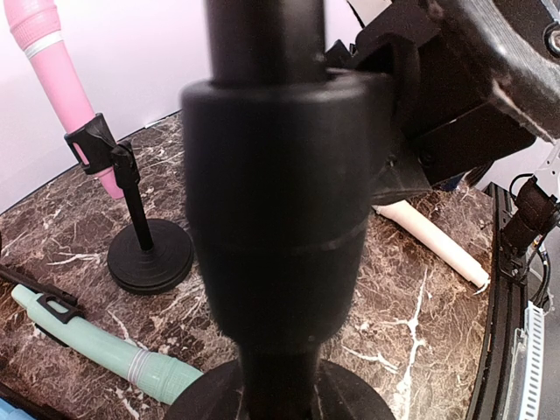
| straight-line distance the surface at (131, 121) to the surface at (374, 279) (mm) | 554 |
| the surface at (414, 253) vs the surface at (439, 215) farther | surface at (439, 215) |
| the surface at (440, 191) minus the surface at (510, 290) depth (mm) | 169 |
| the surface at (131, 121)/the surface at (510, 249) farther from lens | surface at (131, 121) |
| distance between the surface at (510, 290) and the surface at (510, 249) (mm) | 87 |
| lens-to-surface at (374, 279) distance (mm) | 372 |
| Distance (the surface at (439, 215), the surface at (440, 191)) (mm) | 84 |
